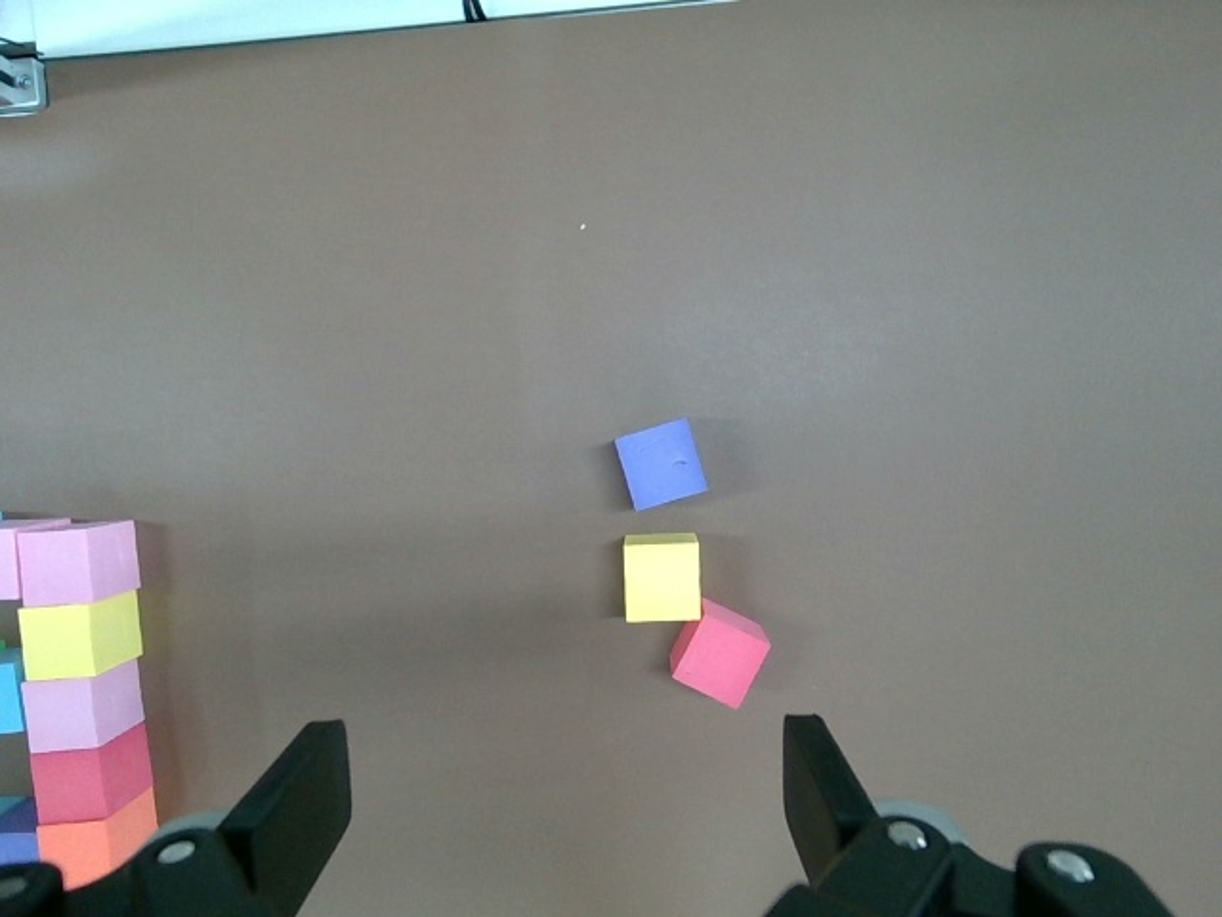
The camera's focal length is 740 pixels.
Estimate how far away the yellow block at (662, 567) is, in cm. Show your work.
Actual span ~ 6.7 cm
Endpoints: (662, 535), (662, 619)
Span in the image = 619 - 535 = 84 px
Distance from the camera = focal length * actual span / span in the image = 740 * 6.7 / 84 = 59.0 cm
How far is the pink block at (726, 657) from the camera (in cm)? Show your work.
Actual span ~ 6.8 cm
Endpoints: (680, 634), (757, 672)
Span in the image = sqrt((757 - 680)**2 + (672 - 634)**2) = 86 px
Distance from the camera = focal length * actual span / span in the image = 740 * 6.8 / 86 = 58.5 cm
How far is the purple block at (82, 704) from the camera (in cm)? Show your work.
Actual span ~ 6.0 cm
Endpoints: (77, 679), (92, 748)
Span in the image = sqrt((92 - 77)**2 + (748 - 679)**2) = 71 px
Distance from the camera = focal length * actual span / span in the image = 740 * 6.0 / 71 = 62.5 cm
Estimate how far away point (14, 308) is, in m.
0.661
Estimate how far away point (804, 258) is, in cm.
62.1
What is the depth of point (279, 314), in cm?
64.8
